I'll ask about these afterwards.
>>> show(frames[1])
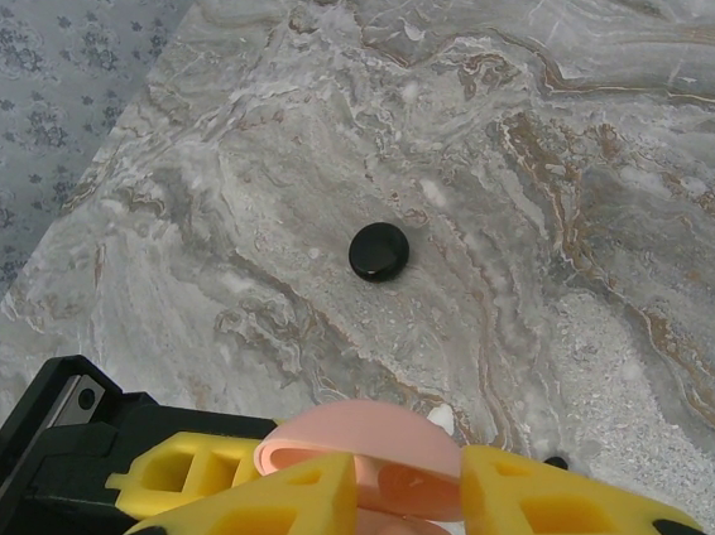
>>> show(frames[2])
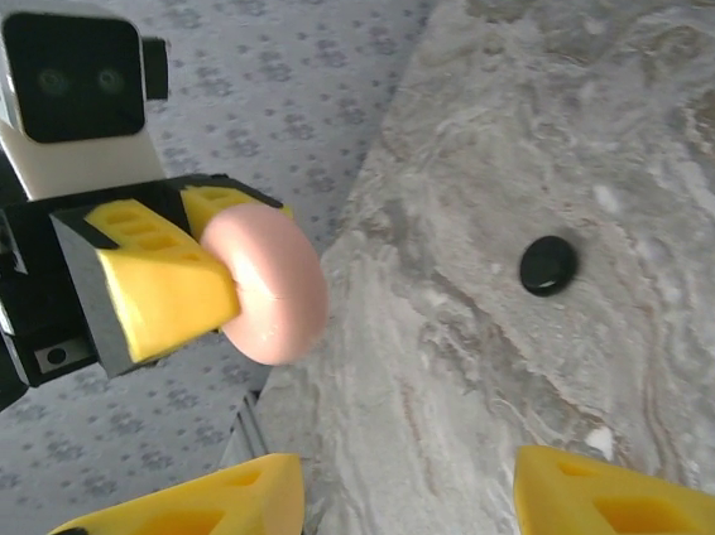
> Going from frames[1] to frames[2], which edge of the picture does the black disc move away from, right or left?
Left.
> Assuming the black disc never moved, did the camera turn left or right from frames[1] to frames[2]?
Left.
